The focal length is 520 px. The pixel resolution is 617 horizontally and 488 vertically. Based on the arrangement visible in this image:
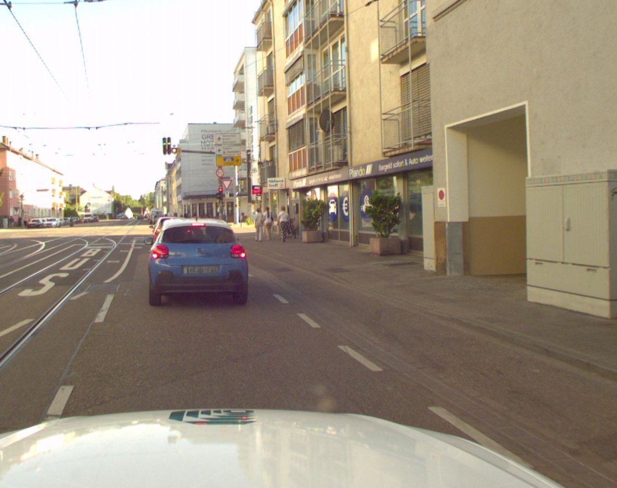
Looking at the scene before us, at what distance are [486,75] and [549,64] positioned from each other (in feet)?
4.97

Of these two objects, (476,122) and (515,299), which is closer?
(515,299)

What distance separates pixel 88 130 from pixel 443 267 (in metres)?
16.8

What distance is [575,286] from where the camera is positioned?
7.81 metres

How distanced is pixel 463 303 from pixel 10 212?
79.6 meters

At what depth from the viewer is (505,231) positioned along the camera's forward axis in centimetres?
1199

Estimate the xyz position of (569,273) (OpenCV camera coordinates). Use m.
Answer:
(3.39, 0.37, 7.90)

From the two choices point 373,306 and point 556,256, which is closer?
point 556,256

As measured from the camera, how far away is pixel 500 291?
31.7 feet

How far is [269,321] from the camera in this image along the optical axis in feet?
24.9

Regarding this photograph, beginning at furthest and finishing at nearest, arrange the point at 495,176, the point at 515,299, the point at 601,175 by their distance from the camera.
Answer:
the point at 495,176 → the point at 515,299 → the point at 601,175

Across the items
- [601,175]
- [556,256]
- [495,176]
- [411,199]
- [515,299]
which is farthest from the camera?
[411,199]

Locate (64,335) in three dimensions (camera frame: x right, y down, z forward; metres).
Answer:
(-3.14, 1.17, 6.24)

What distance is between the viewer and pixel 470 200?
11.7m

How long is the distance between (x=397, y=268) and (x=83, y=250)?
48.5 feet

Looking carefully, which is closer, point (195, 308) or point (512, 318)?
point (512, 318)

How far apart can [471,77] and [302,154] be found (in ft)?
44.7

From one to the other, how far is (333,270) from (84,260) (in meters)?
9.03

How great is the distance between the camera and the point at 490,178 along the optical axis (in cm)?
1186

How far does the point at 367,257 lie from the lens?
1591 cm

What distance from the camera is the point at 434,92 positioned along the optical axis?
11.8 m

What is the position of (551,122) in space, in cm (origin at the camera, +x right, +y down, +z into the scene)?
(359, -188, 879)

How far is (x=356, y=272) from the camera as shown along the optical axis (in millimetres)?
12734
